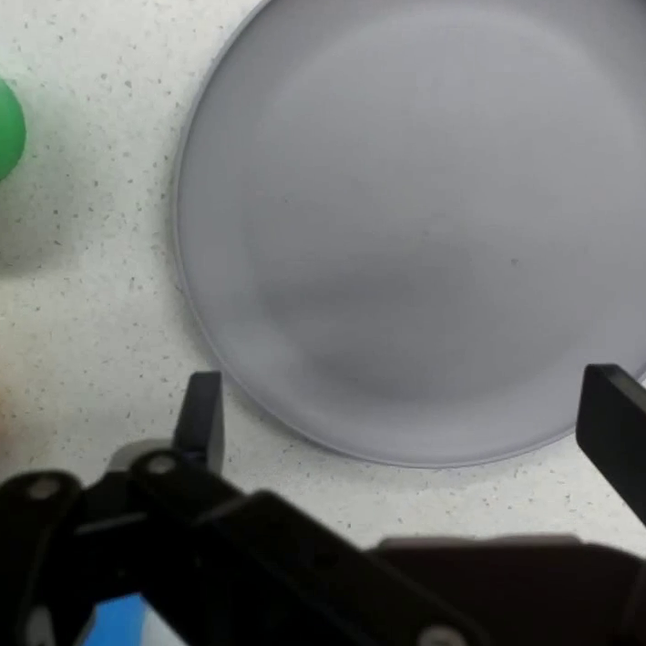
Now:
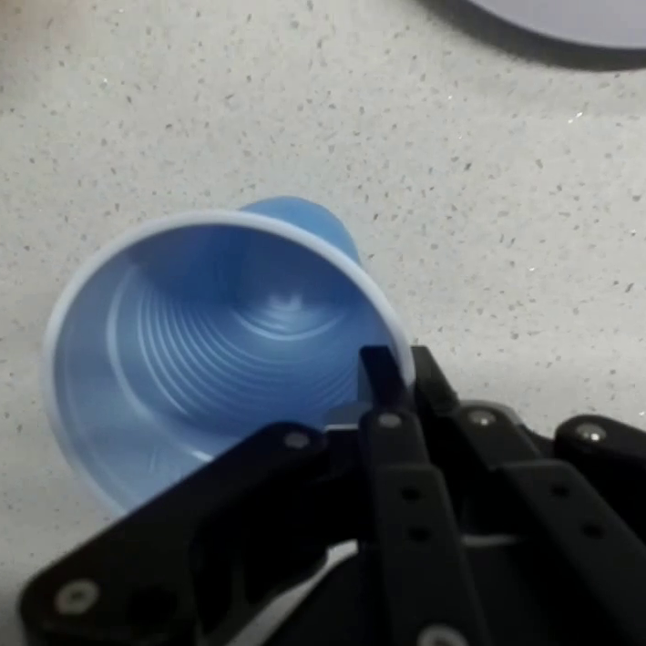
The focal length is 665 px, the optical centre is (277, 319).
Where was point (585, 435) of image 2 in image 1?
on the gripper
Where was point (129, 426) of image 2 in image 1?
out of view
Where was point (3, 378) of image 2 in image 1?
out of view
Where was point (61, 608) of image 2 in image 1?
on the gripper
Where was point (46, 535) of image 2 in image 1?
out of view
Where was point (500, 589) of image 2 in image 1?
on the gripper
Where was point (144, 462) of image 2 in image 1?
out of view
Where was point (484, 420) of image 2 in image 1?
on the gripper
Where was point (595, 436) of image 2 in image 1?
on the gripper
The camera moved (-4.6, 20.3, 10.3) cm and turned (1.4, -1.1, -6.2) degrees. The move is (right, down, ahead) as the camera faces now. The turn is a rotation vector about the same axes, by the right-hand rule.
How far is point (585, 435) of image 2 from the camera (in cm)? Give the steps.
Match in image 1: it moves with the camera, so can't triangulate
Depth by eye ≈ 12.2 cm
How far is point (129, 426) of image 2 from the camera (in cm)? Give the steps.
Match in image 1: out of view, so can't triangulate
Depth by eye ≈ 19.8 cm
